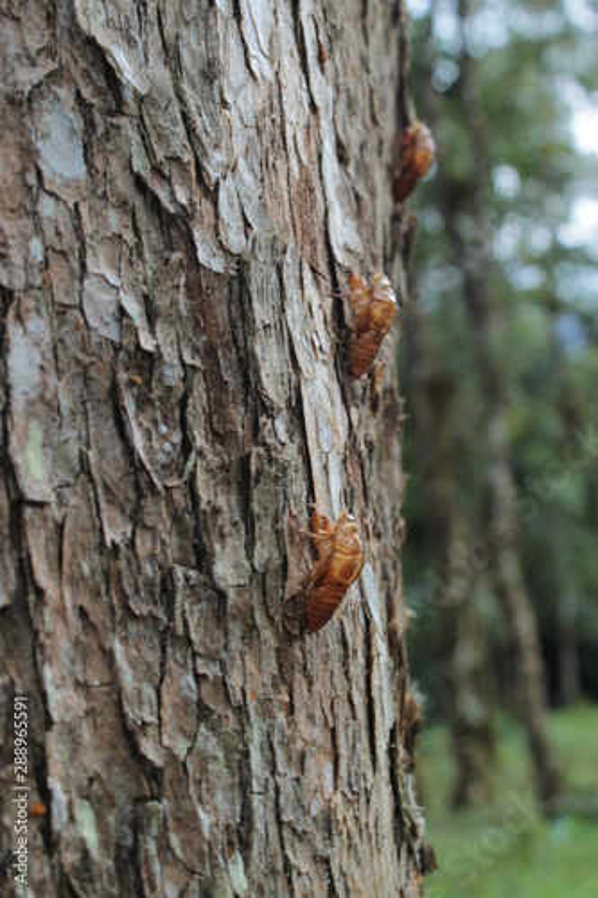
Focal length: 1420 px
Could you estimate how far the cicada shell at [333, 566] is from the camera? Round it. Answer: 14 inches
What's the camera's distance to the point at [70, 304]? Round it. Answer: 14 inches
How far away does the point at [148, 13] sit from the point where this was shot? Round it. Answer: 14 inches
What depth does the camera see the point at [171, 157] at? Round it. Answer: 14 inches
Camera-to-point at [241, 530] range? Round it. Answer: 14 inches
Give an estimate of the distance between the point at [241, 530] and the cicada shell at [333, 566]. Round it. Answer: 1 inch
